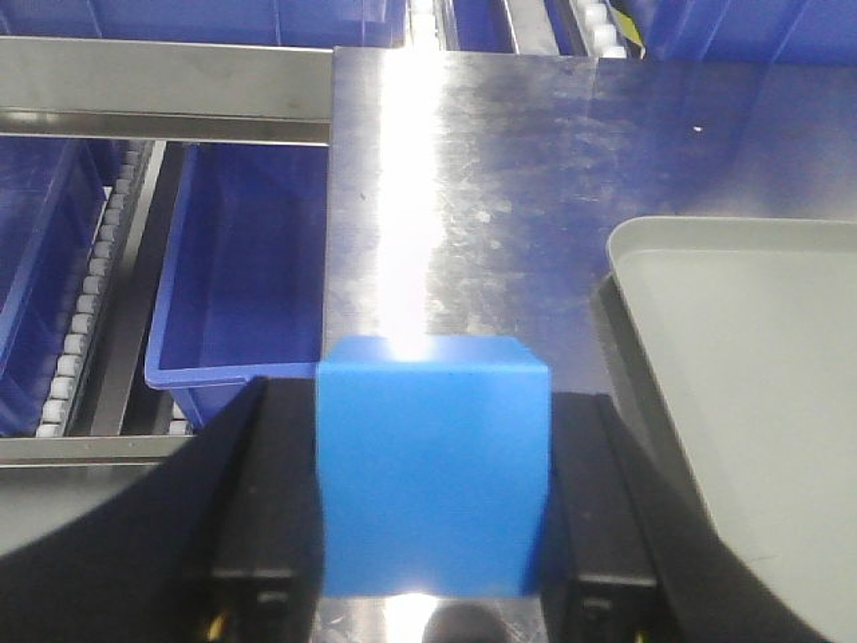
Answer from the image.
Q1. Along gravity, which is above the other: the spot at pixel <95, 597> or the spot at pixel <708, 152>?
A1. the spot at pixel <95, 597>

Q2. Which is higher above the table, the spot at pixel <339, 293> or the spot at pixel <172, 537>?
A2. the spot at pixel <172, 537>

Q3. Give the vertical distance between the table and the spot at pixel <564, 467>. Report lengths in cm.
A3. around 15.7 centimeters

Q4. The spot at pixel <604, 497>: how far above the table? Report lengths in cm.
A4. around 16.1 centimeters

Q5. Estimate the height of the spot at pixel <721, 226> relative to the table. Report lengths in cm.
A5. around 2.0 centimeters

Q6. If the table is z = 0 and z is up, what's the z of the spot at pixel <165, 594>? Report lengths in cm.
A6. around 17.1 centimeters

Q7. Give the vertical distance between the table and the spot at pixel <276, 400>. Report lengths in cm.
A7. around 14.7 centimeters

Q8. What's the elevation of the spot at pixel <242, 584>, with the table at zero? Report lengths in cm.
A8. around 16.0 centimeters

